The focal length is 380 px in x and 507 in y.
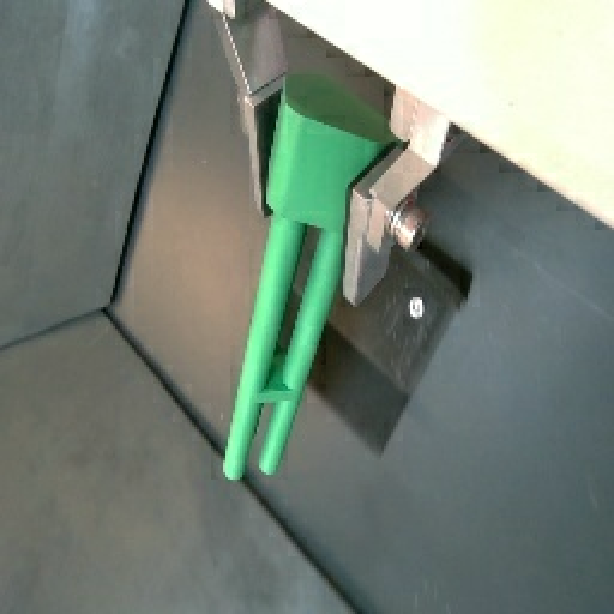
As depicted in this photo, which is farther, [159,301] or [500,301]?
[159,301]

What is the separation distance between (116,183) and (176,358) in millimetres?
140

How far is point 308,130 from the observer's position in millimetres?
117

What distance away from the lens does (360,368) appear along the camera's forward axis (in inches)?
10.91

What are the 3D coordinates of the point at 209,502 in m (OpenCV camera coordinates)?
(-0.083, 0.135, 0.343)

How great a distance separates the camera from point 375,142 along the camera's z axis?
0.385ft

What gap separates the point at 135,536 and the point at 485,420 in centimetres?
30.1

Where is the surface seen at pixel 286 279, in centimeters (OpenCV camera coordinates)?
(-0.5, -0.8, 14.3)

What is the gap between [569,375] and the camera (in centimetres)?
23.0

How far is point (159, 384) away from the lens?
38.4cm

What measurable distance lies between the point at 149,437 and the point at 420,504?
9.95 inches

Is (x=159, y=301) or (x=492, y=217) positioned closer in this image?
(x=492, y=217)

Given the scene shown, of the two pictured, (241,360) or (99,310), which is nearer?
(241,360)

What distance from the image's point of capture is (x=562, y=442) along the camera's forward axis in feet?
0.775

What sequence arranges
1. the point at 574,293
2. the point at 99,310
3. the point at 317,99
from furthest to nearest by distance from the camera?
1. the point at 99,310
2. the point at 574,293
3. the point at 317,99

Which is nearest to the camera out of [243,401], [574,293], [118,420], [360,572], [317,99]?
[317,99]

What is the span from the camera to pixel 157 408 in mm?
375

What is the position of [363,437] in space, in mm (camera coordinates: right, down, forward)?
(44, 67, 257)

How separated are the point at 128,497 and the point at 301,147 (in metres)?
0.324

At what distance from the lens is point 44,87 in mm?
316

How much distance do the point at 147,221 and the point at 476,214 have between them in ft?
0.980

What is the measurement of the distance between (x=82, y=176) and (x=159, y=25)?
127mm

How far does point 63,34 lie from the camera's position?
0.305m
